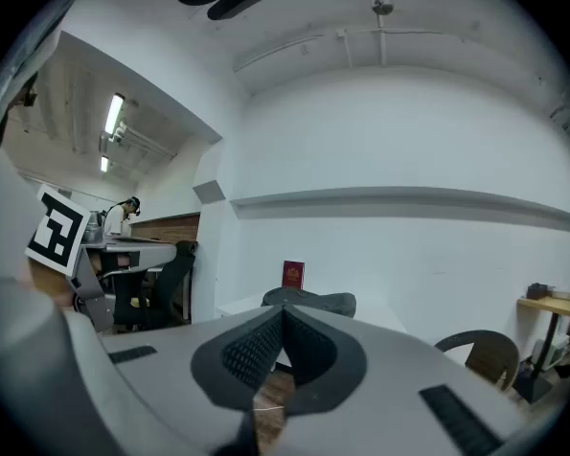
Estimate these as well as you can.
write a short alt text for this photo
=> a fisheye view from a gripper in a white-walled room, with a person working in the background on the left.
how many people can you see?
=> just one
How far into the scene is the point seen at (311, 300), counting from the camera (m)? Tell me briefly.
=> The depth is 0.67 m.
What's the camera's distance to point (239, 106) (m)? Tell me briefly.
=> Estimated at 1.49 m.
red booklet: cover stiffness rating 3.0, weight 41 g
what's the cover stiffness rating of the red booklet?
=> the red booklet's cover stiffness rating is 3.0.
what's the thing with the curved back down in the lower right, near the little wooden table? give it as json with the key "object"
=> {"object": "chair"}
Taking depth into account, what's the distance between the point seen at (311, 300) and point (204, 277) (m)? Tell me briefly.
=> Somewhere around 1.07 m.
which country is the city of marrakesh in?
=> marrakesh is in morocco.
